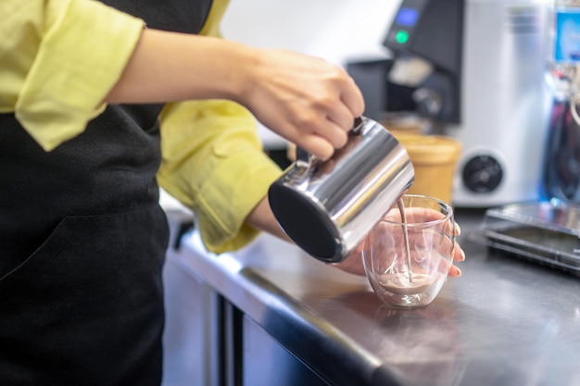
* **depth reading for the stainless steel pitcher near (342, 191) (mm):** 838
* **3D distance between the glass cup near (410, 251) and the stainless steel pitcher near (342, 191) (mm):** 156
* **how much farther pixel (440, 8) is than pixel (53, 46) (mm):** 621
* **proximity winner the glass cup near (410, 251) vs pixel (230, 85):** pixel (230, 85)
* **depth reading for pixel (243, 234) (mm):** 1172
